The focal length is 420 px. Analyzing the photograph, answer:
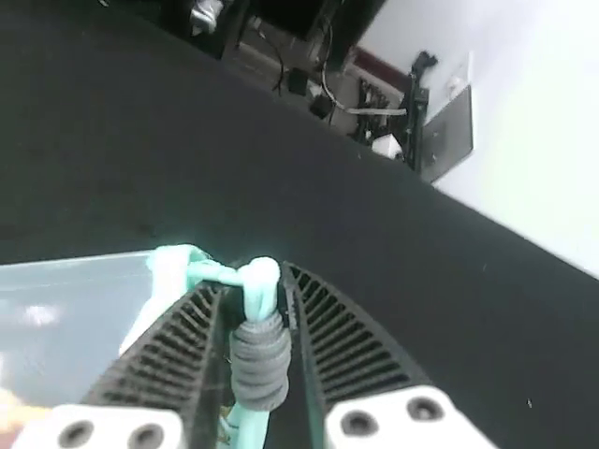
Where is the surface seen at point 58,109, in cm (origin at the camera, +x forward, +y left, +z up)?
(26.8, 15.7, 7.3)

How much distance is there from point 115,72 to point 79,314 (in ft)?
0.563

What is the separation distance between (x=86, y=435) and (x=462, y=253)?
0.331m

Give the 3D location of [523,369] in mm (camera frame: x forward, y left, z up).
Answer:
(324, -165, -111)

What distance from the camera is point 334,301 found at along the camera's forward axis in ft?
0.369

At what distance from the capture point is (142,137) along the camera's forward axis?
0.283m

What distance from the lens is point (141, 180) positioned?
26.9 cm

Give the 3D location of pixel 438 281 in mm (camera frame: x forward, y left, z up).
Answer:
(331, -102, -44)

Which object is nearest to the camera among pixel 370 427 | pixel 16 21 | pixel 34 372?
pixel 370 427

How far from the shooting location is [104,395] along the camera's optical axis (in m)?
0.082

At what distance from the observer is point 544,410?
31.4 centimetres

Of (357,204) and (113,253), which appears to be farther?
(357,204)

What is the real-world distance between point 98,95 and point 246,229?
0.438ft

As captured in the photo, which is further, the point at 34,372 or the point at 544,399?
the point at 544,399

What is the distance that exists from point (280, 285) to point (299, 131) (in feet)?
0.787

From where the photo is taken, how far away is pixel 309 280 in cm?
12.5

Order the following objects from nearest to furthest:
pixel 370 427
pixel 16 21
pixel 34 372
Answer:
pixel 370 427 < pixel 34 372 < pixel 16 21

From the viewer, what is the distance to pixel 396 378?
0.287 ft

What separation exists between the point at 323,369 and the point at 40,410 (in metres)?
0.177

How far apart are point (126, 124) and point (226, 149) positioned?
0.067m

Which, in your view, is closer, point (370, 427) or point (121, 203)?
point (370, 427)

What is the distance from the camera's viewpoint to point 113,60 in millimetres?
302

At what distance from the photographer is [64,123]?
0.265 metres
